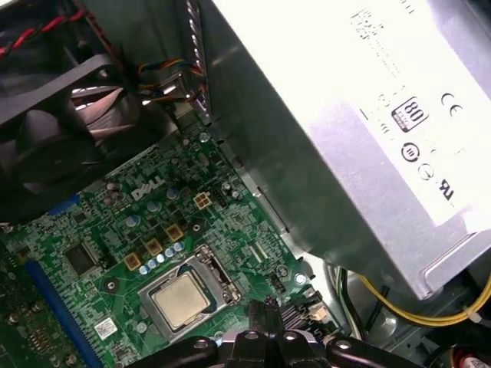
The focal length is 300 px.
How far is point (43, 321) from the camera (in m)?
0.194
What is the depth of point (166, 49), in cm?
16.7
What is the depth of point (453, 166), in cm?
10.1
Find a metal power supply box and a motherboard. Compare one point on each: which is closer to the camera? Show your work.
Metal power supply box: pixel (350, 105), depth ~ 10.1 cm
Motherboard: pixel (156, 257), depth ~ 22.6 cm
Comparison: 10.1 < 22.6
Closer to the camera: metal power supply box
